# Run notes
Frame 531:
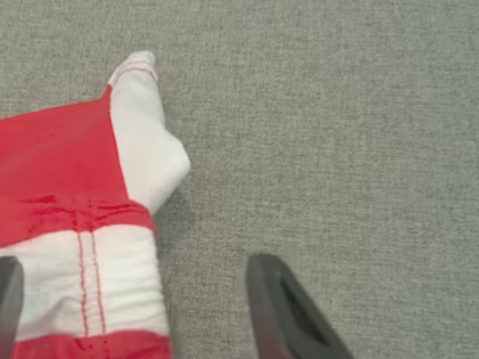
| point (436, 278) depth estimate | 20.1 cm |
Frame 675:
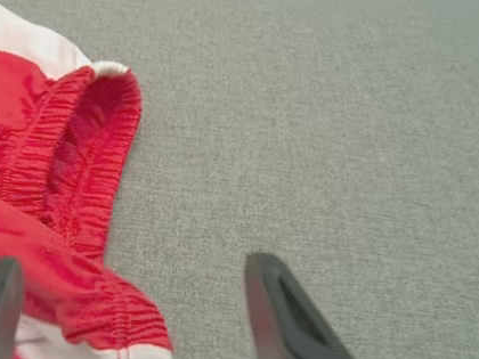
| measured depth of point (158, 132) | 27.5 cm |
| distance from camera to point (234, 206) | 25.5 cm |
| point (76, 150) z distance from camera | 23.4 cm |
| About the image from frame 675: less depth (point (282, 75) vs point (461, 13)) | point (282, 75) |
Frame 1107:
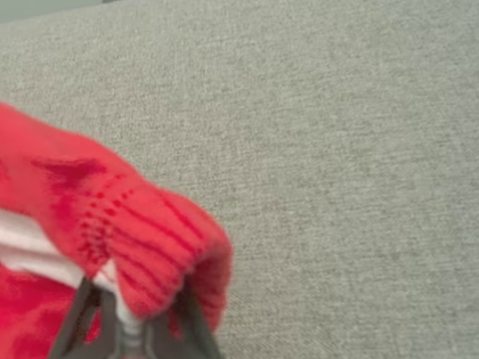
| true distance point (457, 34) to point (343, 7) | 5.1 cm |
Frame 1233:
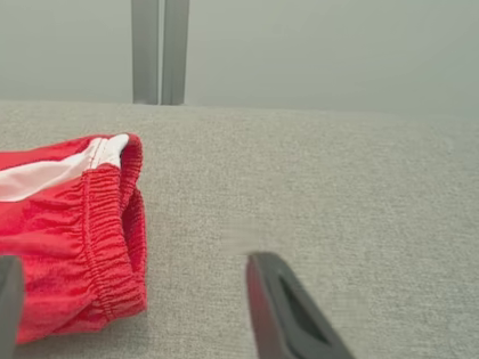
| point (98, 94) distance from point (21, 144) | 41.7 cm |
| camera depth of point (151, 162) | 38.8 cm |
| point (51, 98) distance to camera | 79.8 cm |
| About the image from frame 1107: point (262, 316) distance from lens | 15.3 cm |
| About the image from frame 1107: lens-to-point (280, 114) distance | 21.2 cm |
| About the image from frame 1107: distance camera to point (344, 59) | 23.4 cm |
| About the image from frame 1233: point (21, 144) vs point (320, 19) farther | point (320, 19) |
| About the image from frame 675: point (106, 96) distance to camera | 25.4 cm |
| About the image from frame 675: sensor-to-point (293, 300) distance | 9.3 cm |
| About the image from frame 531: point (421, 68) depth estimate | 24.1 cm |
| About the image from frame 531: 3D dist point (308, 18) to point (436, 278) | 11.7 cm |
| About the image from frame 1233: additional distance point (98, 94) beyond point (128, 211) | 51.6 cm |
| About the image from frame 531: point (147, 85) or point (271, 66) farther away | point (271, 66) |
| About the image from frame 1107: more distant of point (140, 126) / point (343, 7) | point (343, 7) |
